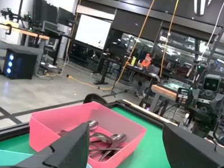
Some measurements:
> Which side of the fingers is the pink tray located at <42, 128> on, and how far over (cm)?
13.8 cm left.
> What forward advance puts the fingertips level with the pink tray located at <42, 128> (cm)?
Looks like 20.1 cm.
